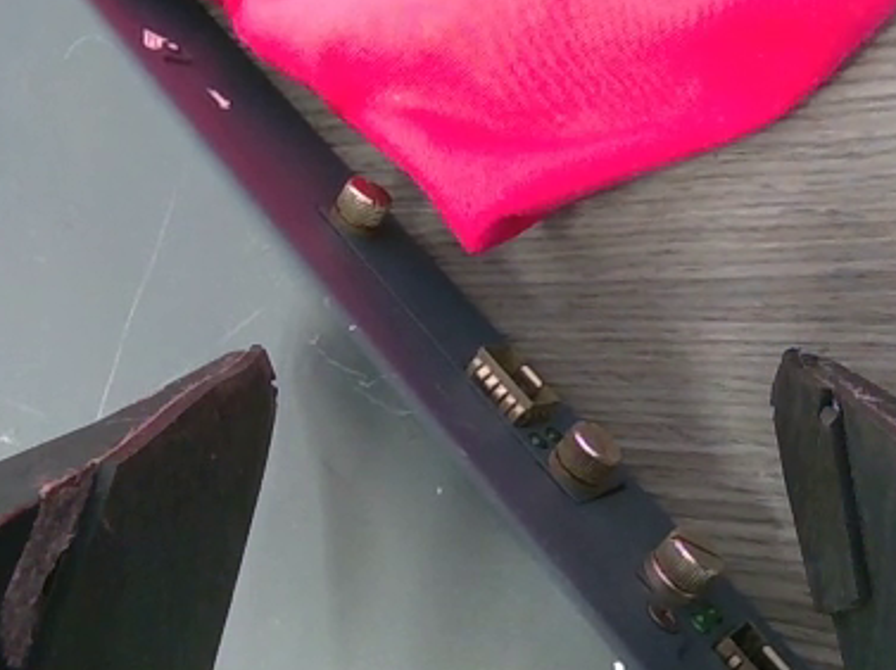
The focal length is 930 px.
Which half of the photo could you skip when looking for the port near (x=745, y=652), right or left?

left

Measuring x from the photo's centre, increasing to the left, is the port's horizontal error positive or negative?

negative

